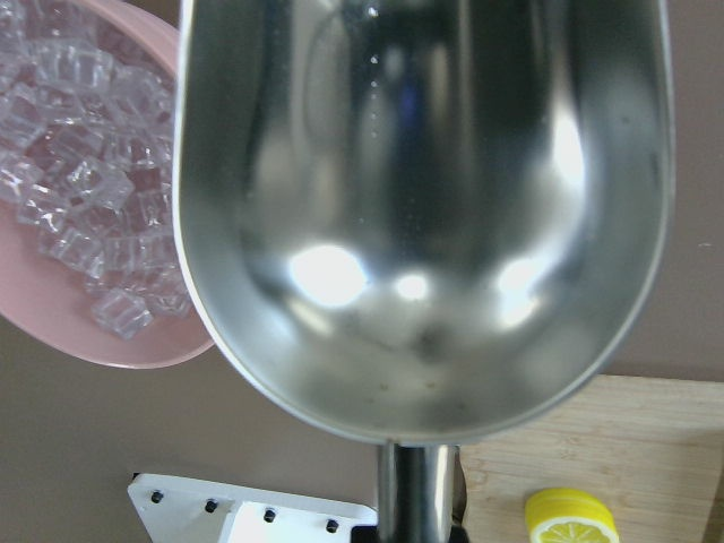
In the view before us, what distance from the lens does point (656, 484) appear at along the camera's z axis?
348 mm

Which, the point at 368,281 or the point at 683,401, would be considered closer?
the point at 368,281

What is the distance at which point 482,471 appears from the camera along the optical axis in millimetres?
381

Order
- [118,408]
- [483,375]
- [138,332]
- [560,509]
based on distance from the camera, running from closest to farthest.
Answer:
[483,375] → [138,332] → [560,509] → [118,408]

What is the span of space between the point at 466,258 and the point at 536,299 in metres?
0.021

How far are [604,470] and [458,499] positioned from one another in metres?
0.122

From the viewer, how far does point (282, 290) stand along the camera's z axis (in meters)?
0.137

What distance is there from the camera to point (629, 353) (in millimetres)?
323

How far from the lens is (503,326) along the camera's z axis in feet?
0.438

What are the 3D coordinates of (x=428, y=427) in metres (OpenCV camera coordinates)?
(0.014, 0.034, 0.112)

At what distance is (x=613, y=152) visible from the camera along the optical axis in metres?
0.136

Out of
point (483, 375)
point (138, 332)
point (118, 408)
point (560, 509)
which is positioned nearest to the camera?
point (483, 375)

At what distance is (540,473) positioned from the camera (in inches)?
14.51

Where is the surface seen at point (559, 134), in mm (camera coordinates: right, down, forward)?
(52, -36, 139)

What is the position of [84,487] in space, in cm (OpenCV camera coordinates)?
(-30.8, 24.0, 57.6)

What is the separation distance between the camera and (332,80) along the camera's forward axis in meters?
0.140

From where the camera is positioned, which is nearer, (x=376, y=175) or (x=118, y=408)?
(x=376, y=175)

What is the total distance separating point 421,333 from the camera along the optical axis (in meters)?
0.133

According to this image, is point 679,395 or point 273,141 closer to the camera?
point 273,141

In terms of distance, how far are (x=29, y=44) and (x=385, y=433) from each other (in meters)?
0.260

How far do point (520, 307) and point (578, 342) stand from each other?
0.016m

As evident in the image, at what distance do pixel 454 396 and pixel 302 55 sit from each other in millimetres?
95
